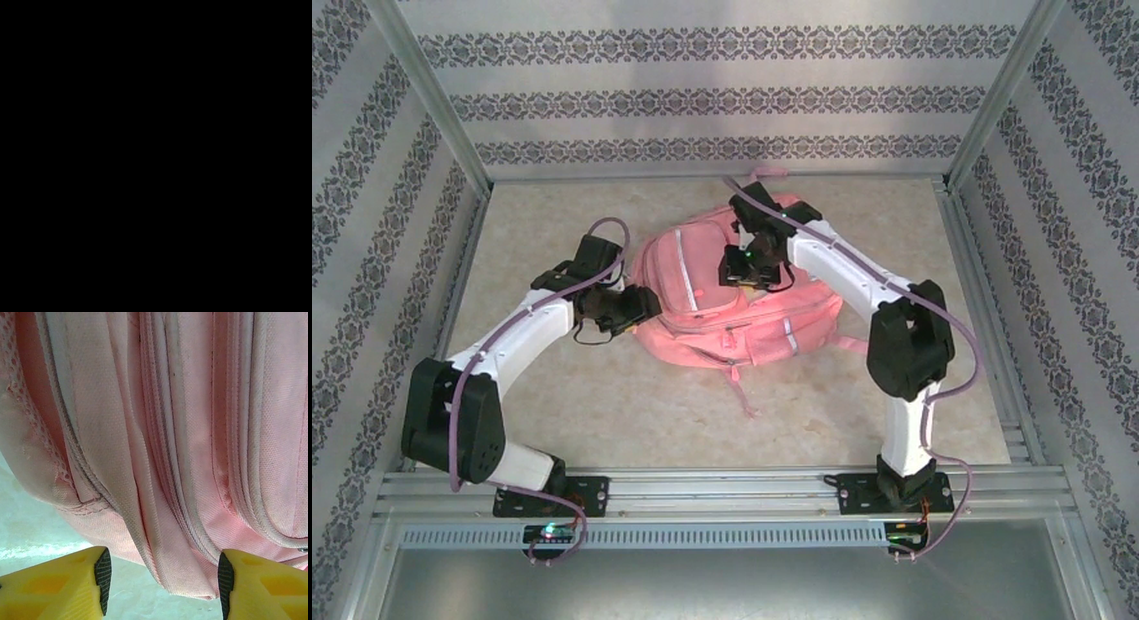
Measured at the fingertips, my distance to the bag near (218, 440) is 5 centimeters.
